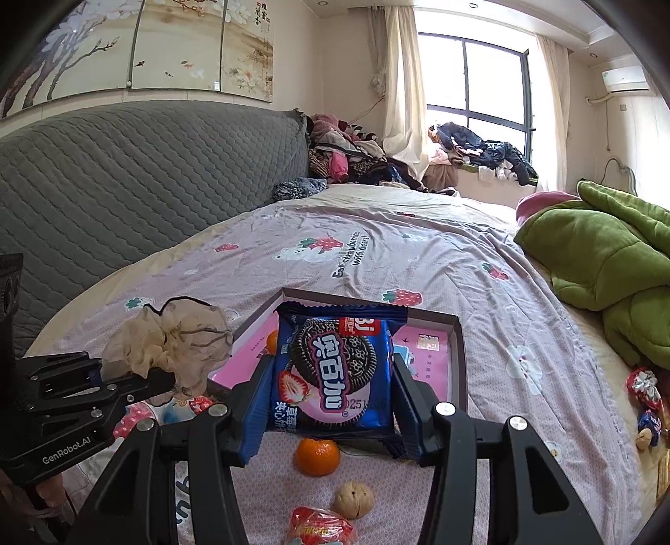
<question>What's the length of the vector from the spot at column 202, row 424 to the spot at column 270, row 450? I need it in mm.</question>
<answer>~189 mm.</answer>
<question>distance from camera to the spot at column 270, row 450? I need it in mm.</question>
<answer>~217 mm.</answer>
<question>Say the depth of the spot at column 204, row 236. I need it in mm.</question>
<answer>~778 mm.</answer>
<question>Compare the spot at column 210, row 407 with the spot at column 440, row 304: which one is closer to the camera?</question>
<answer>The spot at column 210, row 407.</answer>
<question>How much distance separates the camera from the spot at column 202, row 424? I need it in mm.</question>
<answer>~67 mm.</answer>
